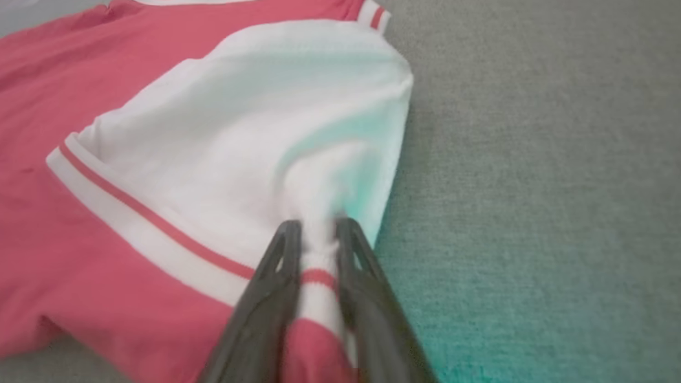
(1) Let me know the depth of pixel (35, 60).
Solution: 19.8 centimeters
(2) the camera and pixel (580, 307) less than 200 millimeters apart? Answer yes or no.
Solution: yes
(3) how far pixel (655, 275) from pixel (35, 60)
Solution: 32.2 centimeters
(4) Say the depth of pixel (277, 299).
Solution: 7.4 centimeters
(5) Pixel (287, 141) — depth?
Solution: 12.2 centimeters
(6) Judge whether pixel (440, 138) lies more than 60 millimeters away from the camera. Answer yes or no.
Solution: yes
